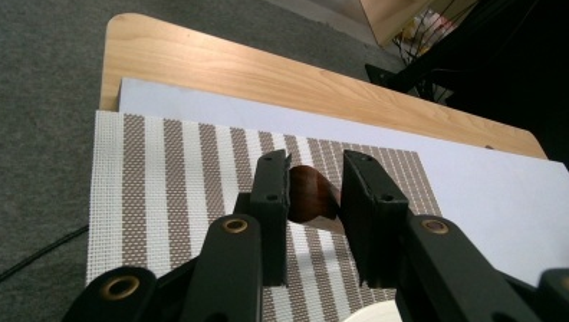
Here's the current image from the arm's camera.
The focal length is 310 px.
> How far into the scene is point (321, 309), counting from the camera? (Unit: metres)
0.196
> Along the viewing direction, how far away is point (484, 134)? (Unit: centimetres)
52.2
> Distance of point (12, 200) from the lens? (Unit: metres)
0.687
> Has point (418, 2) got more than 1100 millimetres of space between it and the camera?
Yes
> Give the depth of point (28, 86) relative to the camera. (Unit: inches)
31.8
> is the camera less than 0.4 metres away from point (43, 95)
No
